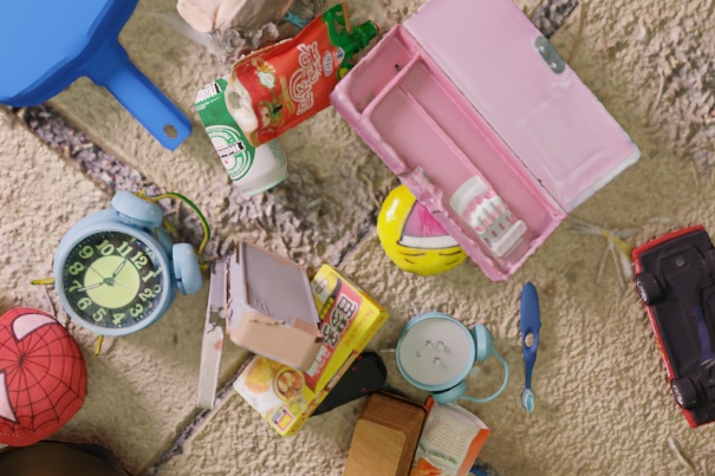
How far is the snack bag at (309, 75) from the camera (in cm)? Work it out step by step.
Edges: (231, 114), (376, 28)
Real size: about 14.5 cm
Apparent size = sqrt((376 - 231)^2 + (114 - 28)^2) = 169 px
Focal length: about 1080 px
Depth = focal length * real size / apparent size = 1080 * 14.5 / 169 = 92.7 cm
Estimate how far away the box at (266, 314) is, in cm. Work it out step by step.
Edges: (300, 265), (199, 405)
Real size: about 14.7 cm
Apparent size = sqrt((300 - 199)^2 + (405 - 265)^2) = 173 px
Depth = focal length * real size / apparent size = 1080 * 14.7 / 173 = 91.8 cm
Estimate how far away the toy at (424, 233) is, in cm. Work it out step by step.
Edges: (388, 194), (453, 268)
Real size: about 9.1 cm
Apparent size = sqrt((453 - 388)^2 + (268 - 194)^2) = 98 px
Depth = focal length * real size / apparent size = 1080 * 9.1 / 98 = 100.3 cm
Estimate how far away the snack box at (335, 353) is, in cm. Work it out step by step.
Edges: (364, 291), (266, 422)
Real size: about 15.4 cm
Apparent size = sqrt((364 - 266)^2 + (422 - 291)^2) = 164 px
Depth = focal length * real size / apparent size = 1080 * 15.4 / 164 = 101.4 cm
